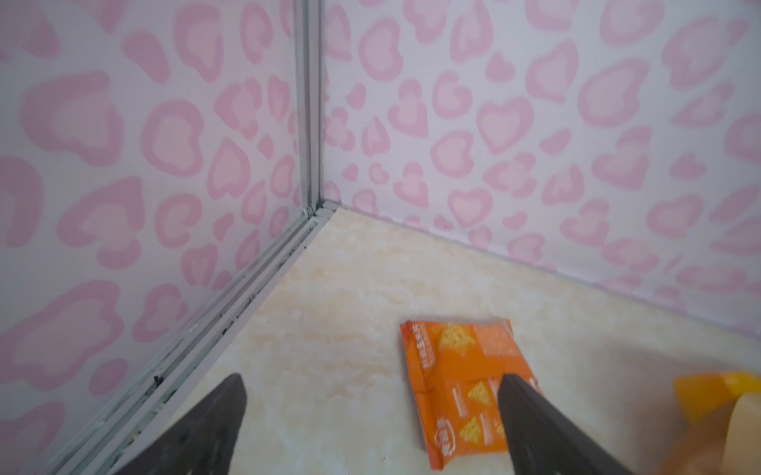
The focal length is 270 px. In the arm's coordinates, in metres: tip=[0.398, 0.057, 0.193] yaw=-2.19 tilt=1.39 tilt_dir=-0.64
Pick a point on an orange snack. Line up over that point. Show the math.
Orange snack: at (461, 358)
Going straight down, the gripper lands: below the picture
Gap right in the picture ≈ 0.114 m
Gap up in the picture ≈ 0.101 m
Picture right, in the arm's axes = (cos(yaw), sin(yaw)) = (cos(-2.19), sin(-2.19)) = (-0.580, -0.814)
Picture up, in the arm's axes = (-sin(yaw), cos(yaw)) = (0.814, -0.580)
Move = gap right · picture right + gap up · picture up = 0.114 · (-0.580, -0.814) + 0.101 · (0.814, -0.580) = (0.016, -0.151) m
Goal = tip + move = (0.398, 0.057) + (0.016, -0.151) = (0.414, -0.094) m
Distance to move = √(0.016² + (-0.151)²) = 0.152 m
Lined up to begin with (within 0.02 m)? 0.152 ≥ 0.02, so no
